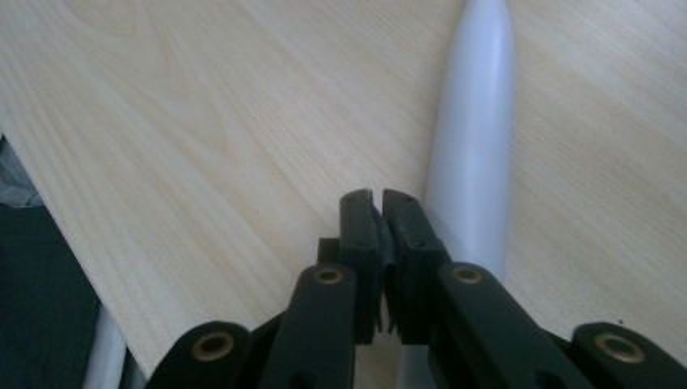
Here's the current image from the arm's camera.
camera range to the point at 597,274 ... 12 cm
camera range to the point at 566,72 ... 15 cm
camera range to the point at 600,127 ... 14 cm
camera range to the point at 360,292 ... 7 cm
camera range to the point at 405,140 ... 14 cm
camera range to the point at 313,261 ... 12 cm
